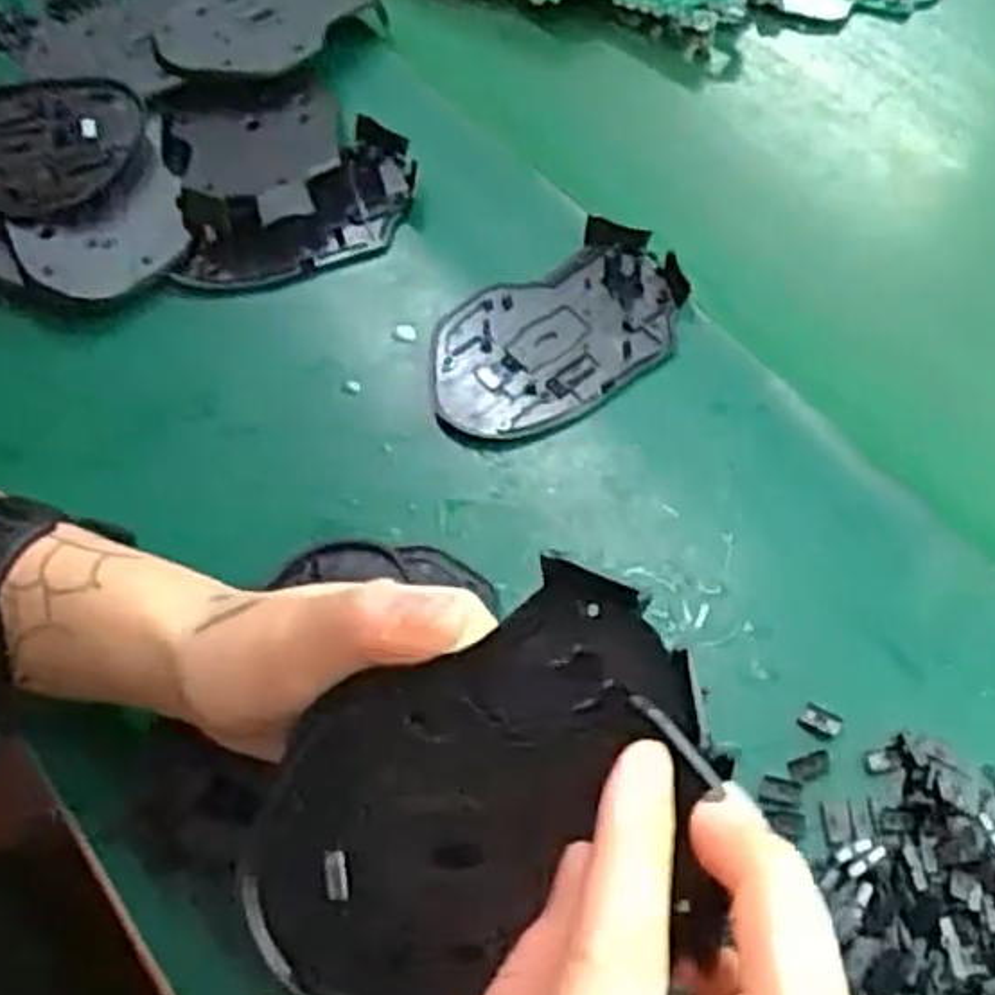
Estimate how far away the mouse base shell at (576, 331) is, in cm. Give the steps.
Edge pixels: (436, 421), (676, 258)
Actual size: about 12.1 cm
Size in pixels = sqrt((676 - 436)^2 + (421 - 258)^2) = 290 px
Focal length: about 1110 px
Distance from the camera = focal length * actual size / size in pixels = 1110 * 12.1 / 290 = 46.3 cm
